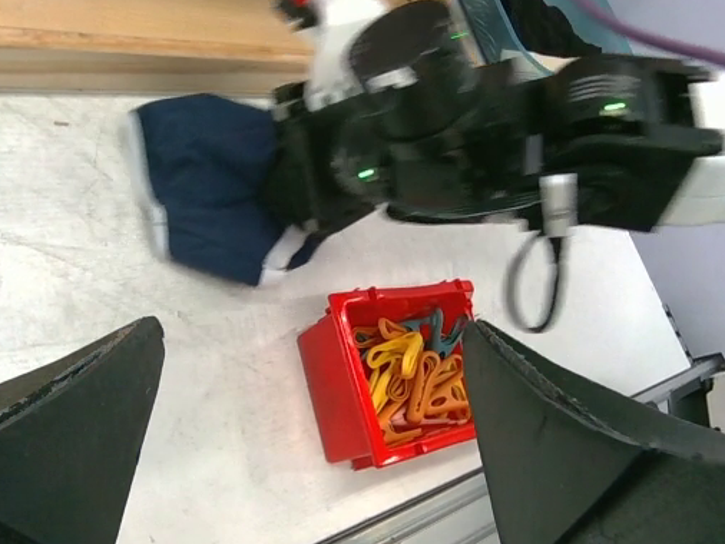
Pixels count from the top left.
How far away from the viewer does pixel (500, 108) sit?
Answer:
26.0 cm
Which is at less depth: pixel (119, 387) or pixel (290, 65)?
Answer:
pixel (119, 387)
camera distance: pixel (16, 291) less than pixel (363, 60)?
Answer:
nope
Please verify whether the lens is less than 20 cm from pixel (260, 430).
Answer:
nope
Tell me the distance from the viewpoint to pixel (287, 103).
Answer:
34.1 cm
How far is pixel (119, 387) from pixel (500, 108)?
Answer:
20.9 cm
